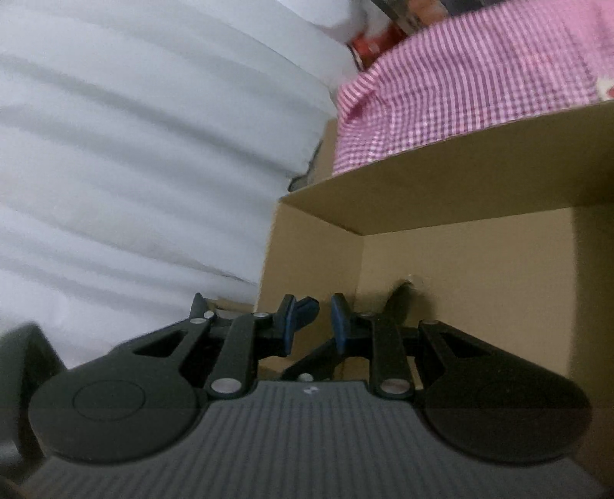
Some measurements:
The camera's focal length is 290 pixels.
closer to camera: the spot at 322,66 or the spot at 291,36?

The spot at 291,36

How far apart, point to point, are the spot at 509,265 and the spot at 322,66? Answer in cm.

134.3 centimeters

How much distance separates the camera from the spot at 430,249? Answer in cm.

24.3 centimeters

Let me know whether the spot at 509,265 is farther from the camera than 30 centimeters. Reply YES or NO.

NO

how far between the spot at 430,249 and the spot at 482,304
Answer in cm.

7.1 centimeters

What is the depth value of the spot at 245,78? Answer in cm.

104.8 centimeters

